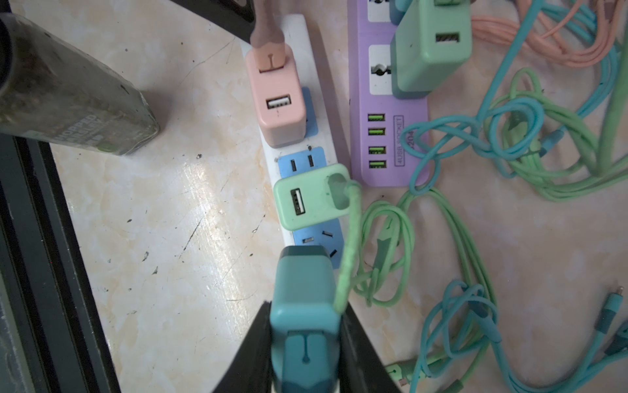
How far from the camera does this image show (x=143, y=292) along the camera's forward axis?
0.184 metres

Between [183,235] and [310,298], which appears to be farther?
[183,235]

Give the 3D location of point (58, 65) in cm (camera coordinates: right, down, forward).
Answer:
(-12.6, -5.8, 11.2)

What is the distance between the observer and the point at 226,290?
0.184m

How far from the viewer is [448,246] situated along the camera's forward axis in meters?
0.184

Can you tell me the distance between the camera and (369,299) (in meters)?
0.163

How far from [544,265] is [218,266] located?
10.74 inches

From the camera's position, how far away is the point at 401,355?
0.182 m

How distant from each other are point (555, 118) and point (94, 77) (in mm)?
322

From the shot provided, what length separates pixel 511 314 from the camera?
0.601ft

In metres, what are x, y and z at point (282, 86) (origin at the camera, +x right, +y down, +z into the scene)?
(-0.011, -0.047, 0.110)

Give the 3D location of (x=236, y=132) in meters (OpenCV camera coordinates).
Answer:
(-0.058, -0.043, 0.187)

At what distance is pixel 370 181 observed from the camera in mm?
155

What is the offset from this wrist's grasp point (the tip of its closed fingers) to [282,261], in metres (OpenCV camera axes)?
(-0.009, -0.019, 0.006)

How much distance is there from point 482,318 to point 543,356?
0.078m

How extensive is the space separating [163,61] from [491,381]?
14.67 inches

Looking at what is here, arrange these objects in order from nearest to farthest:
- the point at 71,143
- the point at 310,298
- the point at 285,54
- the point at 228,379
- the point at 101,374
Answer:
1. the point at 228,379
2. the point at 310,298
3. the point at 285,54
4. the point at 71,143
5. the point at 101,374

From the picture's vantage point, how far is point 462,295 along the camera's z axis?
0.159 m

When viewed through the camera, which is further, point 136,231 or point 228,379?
point 136,231

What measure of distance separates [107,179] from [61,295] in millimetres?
97

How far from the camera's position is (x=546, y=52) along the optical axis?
7.06 inches

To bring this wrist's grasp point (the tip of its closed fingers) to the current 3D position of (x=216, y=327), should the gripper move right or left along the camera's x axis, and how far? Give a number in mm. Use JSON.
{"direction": "left", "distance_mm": 73}

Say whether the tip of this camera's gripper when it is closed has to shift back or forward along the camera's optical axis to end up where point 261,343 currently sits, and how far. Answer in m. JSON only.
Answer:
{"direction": "back", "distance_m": 0.024}

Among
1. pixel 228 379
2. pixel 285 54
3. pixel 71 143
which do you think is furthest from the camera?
pixel 71 143

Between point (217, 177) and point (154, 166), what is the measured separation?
0.054 m

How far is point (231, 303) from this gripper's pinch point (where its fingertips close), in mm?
115
